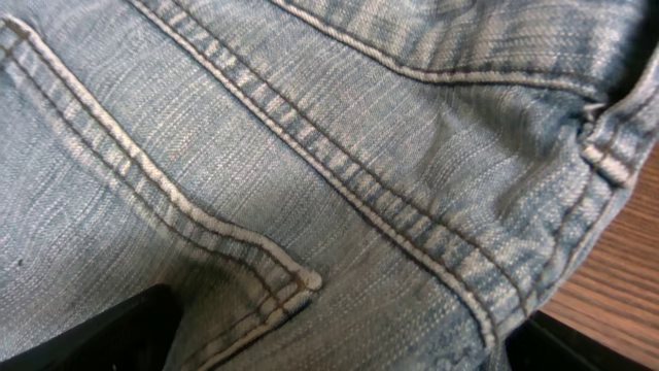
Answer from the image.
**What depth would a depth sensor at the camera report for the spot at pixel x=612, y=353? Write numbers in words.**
Sixty-one millimetres

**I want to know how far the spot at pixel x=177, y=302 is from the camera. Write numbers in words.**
One hundred three millimetres

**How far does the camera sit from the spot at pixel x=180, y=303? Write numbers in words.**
One hundred two millimetres

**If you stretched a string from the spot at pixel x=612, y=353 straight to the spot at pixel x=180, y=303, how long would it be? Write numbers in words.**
One hundred six millimetres

